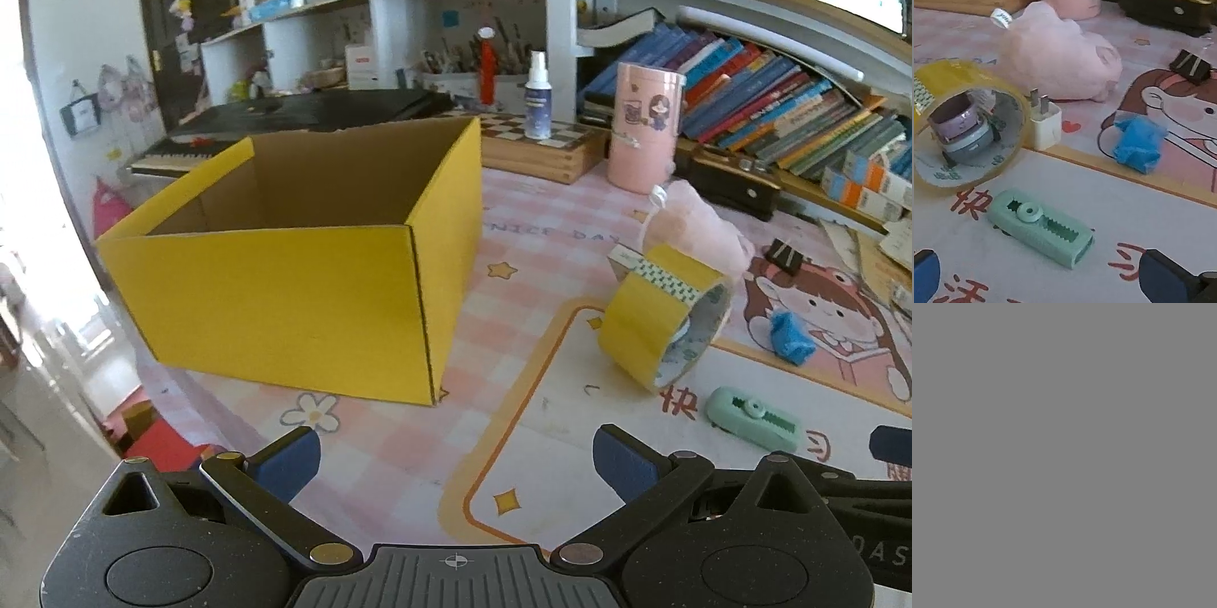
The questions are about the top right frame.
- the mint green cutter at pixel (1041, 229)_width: 2.7cm
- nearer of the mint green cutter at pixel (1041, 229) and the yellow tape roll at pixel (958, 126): the mint green cutter
